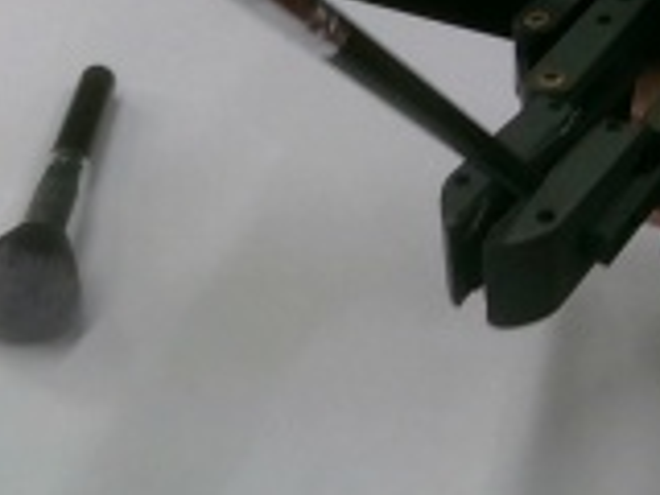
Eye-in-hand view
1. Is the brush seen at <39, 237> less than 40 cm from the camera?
Yes.
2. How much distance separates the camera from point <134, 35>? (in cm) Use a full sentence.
In camera coordinates, point <134, 35> has a depth of 44.6 cm.
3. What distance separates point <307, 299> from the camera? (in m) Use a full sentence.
The z-distance from the camera to point <307, 299> is 0.306 m.
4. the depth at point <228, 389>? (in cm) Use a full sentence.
Point <228, 389> lies at roughly 26.6 cm from the camera.
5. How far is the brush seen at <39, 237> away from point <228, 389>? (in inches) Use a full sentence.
The Euclidean distance from the brush seen at <39, 237> to point <228, 389> measures 2.9 in.
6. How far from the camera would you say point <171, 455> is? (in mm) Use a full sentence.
The camera is separated from point <171, 455> by 243 mm.
